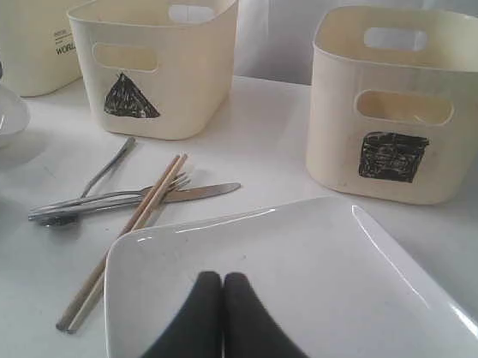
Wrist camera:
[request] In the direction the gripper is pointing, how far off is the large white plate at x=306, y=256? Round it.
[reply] 24cm
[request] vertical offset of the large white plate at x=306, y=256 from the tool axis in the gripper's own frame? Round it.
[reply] 12cm down
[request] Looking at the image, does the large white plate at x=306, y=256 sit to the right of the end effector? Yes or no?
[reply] yes
